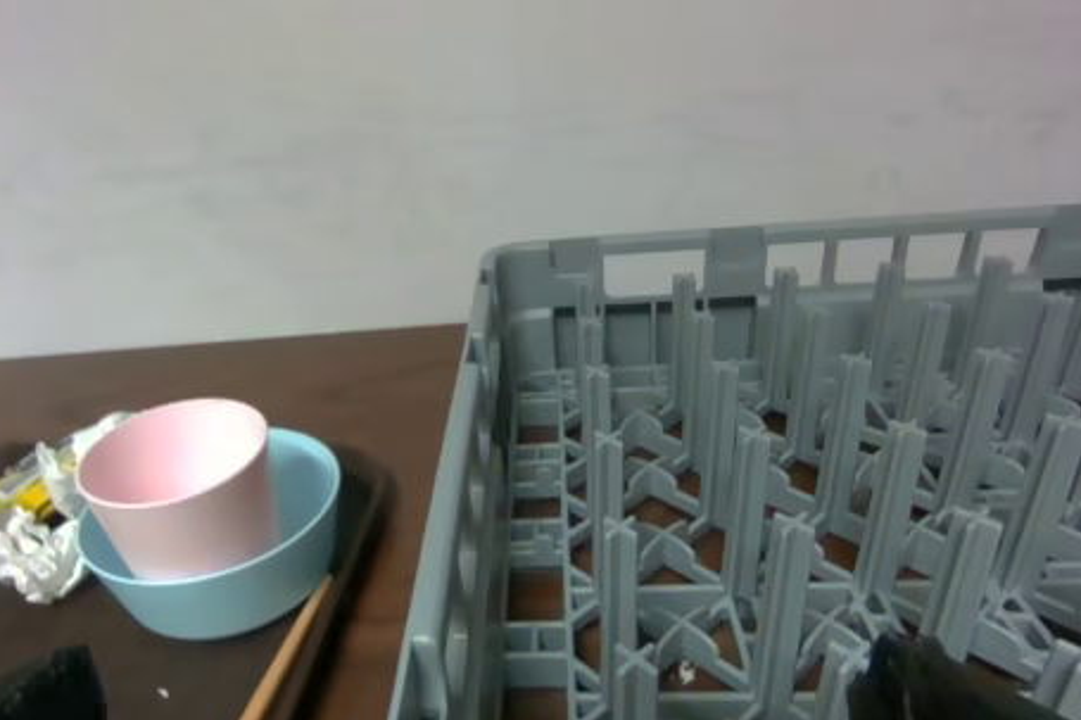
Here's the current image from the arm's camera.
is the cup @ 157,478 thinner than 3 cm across No
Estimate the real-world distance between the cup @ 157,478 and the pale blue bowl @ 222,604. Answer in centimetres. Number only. 6.5
